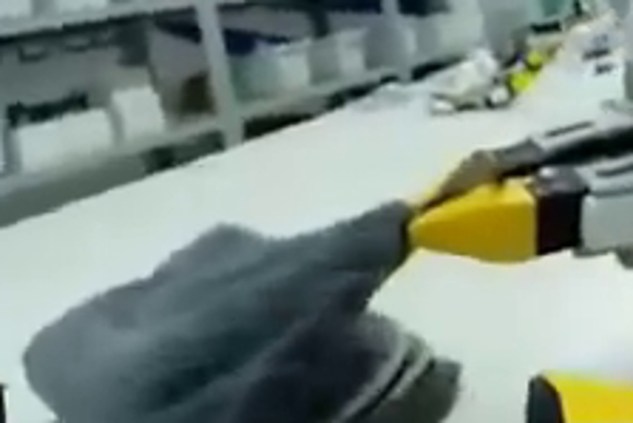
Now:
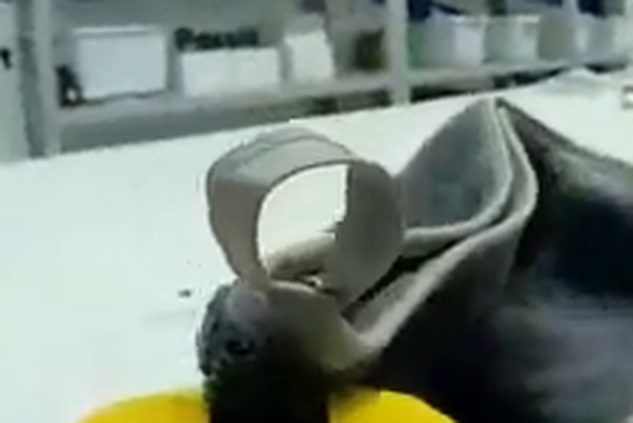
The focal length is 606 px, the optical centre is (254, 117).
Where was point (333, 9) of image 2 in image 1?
[157, 59]
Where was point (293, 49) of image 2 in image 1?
[122, 107]
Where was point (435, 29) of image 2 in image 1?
[260, 61]
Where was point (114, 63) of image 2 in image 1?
out of view
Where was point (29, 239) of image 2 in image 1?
out of view
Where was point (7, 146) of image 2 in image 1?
out of view
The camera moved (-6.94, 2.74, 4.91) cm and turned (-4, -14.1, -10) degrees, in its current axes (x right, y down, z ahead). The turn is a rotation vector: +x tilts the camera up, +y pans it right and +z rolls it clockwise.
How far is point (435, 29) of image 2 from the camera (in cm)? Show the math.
Same point in image 1: (260, 61)
Lens distortion: too large to triangulate
Depth ≈ 316.6 cm
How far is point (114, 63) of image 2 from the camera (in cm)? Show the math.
Same point in image 1: out of view, so can't triangulate
Depth ≈ 229.3 cm
